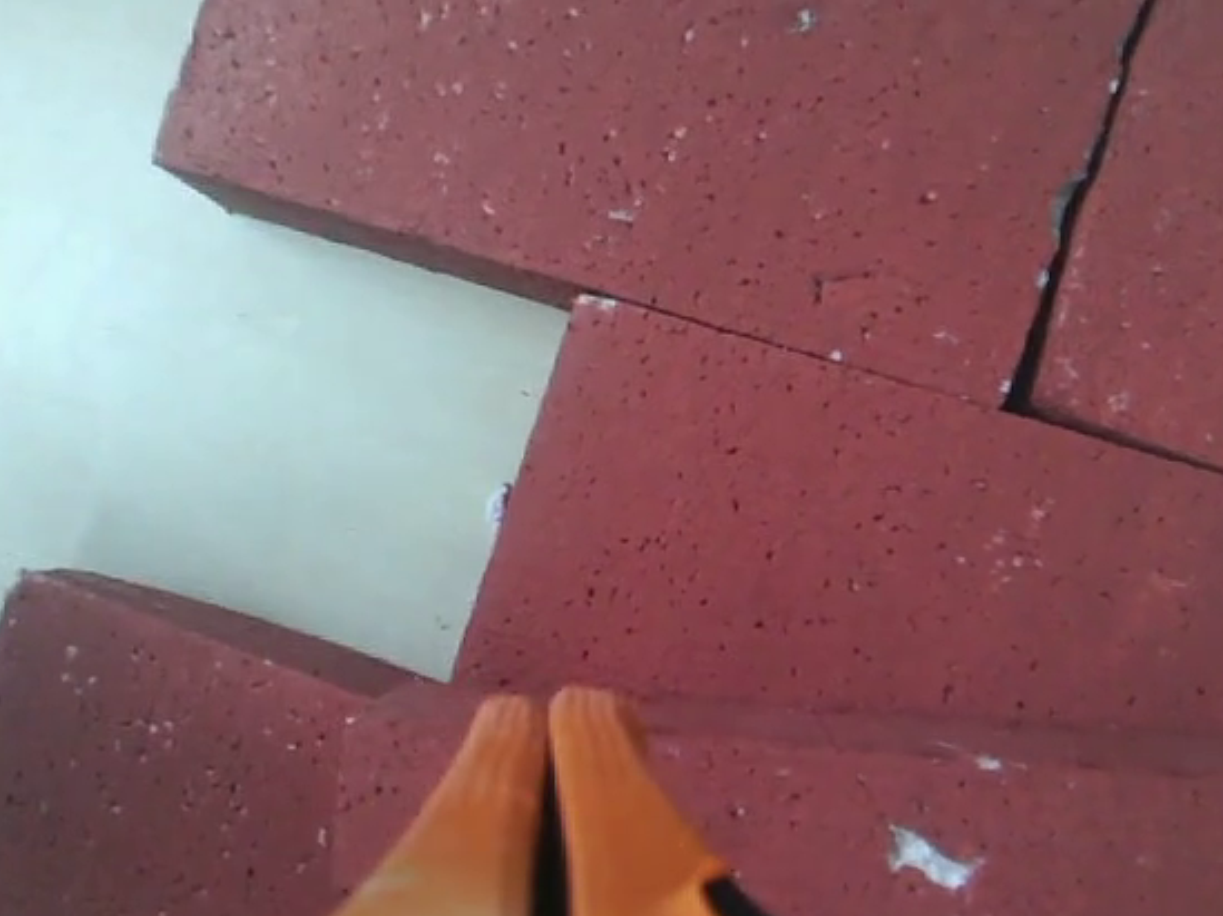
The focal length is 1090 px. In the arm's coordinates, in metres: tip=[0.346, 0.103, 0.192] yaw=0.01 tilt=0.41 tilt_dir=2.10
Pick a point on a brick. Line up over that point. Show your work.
Brick: at (747, 520)
Spot straight below the gripper: (677, 608)
Gap right in the picture ≈ 0.017 m
Gap up in the picture ≈ 0.024 m
Picture right, in the arm's axes = (cos(yaw), sin(yaw)) = (cos(0.01), sin(0.01)) = (1.000, 0.010)
Picture up, in the arm's axes = (-sin(yaw), cos(yaw)) = (-0.010, 1.000)
Move = gap right × picture right + gap up × picture up = 0.017 × (1.000, 0.010) + 0.024 × (-0.010, 1.000) = (0.017, 0.024) m
Target = tip + move = (0.346, 0.103) + (0.017, 0.024) = (0.363, 0.127) m
Distance to move = √(0.017² + 0.024²) = 0.029 m
Lined up before the move (within 0.02 m)? 0.029 ≥ 0.02, so no
